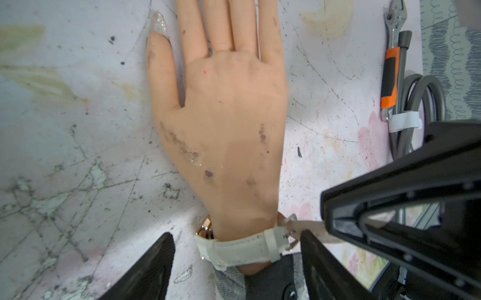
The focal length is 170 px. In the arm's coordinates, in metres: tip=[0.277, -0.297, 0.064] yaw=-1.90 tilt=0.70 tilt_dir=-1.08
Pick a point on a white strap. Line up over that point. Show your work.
White strap: at (404, 120)
Where the gripper would land: (222, 227)
Error right in the image ≈ 0.327 m
Error up in the image ≈ 0.093 m
Image right, in the arm's axes = (cos(yaw), sin(yaw)) = (cos(-1.90), sin(-1.90)) = (-0.323, -0.946)
Image up, in the arm's axes = (-sin(yaw), cos(yaw)) = (0.946, -0.323)
Move = error right * image right + error up * image up = 0.327 * (-0.323, -0.946) + 0.093 * (0.946, -0.323) = (-0.018, -0.339) m
Goal = tip + move = (0.277, -0.297) + (-0.018, -0.339) = (0.259, -0.636) m
Distance to move = sqrt((-0.018)^2 + (-0.339)^2) = 0.339 m
Lined up before the move (within 0.02 m)? 0.339 >= 0.02, so no
